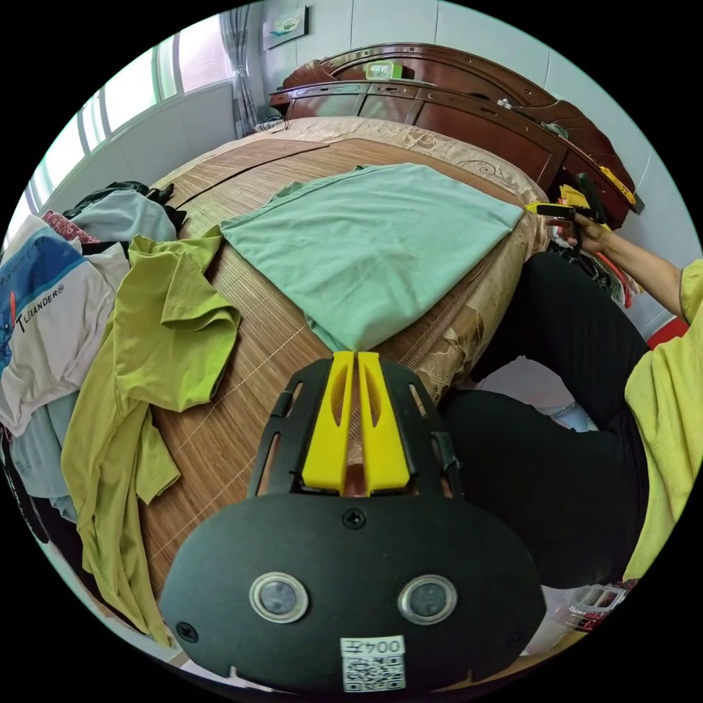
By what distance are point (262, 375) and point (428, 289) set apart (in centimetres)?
39.2

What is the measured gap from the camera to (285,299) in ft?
1.432

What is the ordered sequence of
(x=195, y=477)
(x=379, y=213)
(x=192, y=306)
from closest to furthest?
(x=195, y=477) → (x=192, y=306) → (x=379, y=213)

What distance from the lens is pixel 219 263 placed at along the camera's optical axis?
0.496 metres

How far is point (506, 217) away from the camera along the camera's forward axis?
61.0 centimetres

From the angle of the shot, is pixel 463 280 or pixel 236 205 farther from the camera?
pixel 236 205

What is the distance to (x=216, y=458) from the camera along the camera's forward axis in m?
0.299

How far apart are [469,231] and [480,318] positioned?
320mm

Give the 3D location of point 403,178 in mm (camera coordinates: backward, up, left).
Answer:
(-653, 751, -197)

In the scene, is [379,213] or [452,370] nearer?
[452,370]

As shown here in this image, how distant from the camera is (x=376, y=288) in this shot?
412mm

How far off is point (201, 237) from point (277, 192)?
1.097 feet

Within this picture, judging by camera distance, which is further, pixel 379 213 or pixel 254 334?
pixel 379 213

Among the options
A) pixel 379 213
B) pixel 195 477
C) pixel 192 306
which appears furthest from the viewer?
pixel 379 213

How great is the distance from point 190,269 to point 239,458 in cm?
48.5

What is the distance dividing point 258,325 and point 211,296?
0.162 m

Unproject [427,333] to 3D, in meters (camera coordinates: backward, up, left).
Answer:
(-0.403, 0.050, -0.145)

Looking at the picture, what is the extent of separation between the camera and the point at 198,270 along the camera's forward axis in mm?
427

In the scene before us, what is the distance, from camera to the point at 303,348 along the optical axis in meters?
0.389

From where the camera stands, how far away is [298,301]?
0.388 meters

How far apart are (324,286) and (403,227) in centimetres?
32.1

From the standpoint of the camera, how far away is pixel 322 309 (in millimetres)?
384

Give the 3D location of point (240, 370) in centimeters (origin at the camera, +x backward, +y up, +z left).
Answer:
(-36.8, -2.5, 22.7)
